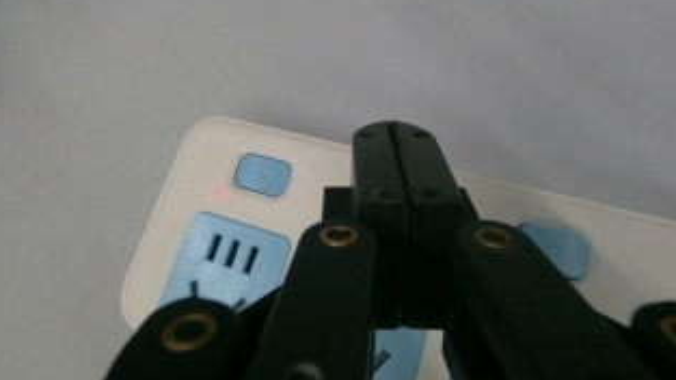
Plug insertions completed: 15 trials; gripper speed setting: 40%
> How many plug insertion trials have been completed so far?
15 trials
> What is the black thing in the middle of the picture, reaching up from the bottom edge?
A robot gripper
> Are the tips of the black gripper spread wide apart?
No, the tips are closed together.
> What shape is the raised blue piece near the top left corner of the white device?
It is a rectangle with rounded corners.
